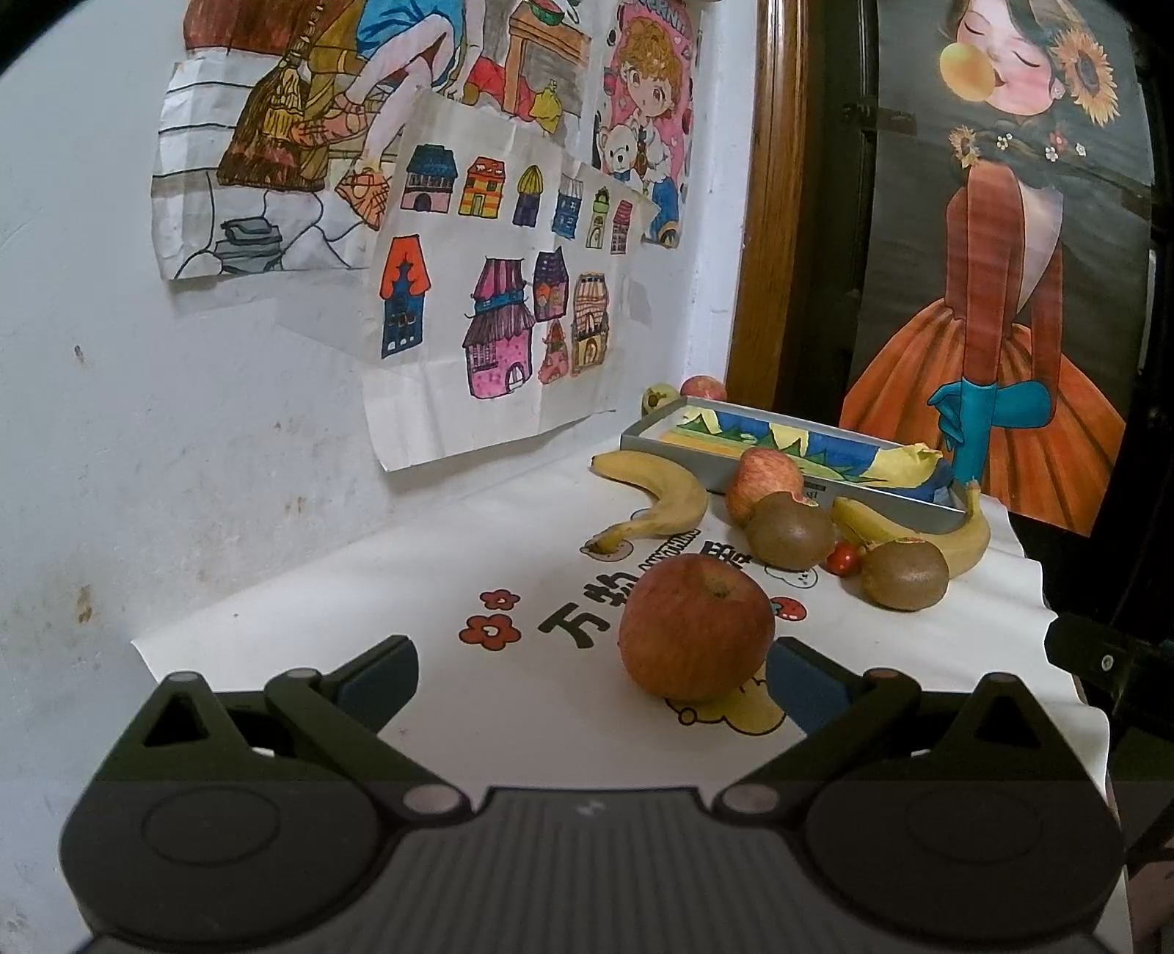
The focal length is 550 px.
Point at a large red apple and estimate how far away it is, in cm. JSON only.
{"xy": [698, 624], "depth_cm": 21.7}
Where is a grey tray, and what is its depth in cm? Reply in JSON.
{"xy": [943, 518], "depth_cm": 40.7}
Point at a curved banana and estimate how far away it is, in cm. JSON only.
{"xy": [682, 501], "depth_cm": 40.8}
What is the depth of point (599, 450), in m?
0.579
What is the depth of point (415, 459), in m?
0.353
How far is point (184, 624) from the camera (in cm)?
22.9
